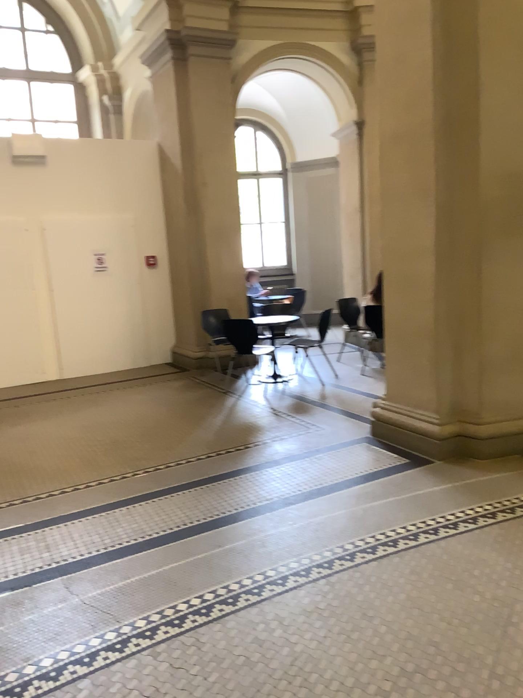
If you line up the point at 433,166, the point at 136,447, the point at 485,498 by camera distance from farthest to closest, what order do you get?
the point at 136,447, the point at 433,166, the point at 485,498

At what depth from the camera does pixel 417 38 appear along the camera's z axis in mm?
3727

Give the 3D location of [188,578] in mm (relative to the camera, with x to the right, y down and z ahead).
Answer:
(-343, 1062, 2676)

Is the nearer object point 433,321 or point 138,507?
point 138,507

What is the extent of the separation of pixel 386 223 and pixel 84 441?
9.74 ft

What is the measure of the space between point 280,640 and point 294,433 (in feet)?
8.37

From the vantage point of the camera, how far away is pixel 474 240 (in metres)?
3.82

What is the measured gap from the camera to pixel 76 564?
286 centimetres

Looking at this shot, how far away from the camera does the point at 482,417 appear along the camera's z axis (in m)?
3.96

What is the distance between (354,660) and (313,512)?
121 cm

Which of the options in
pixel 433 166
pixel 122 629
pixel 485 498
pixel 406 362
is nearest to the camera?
pixel 122 629

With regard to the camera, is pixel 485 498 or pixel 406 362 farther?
pixel 406 362

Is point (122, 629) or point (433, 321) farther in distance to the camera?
point (433, 321)

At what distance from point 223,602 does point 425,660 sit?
847mm

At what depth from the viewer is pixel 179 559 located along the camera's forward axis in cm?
285

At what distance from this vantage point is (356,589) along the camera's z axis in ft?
8.18

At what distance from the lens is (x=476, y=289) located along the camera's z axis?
3.85 metres

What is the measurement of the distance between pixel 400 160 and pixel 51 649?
3.46 m

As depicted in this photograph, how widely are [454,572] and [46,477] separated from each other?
2.79 meters

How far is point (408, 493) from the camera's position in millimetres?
3436

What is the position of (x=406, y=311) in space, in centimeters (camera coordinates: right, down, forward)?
(102, -26, 416)

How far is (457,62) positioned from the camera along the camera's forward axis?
3.70 metres

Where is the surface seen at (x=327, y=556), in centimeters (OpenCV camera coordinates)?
(31, 100, 278)
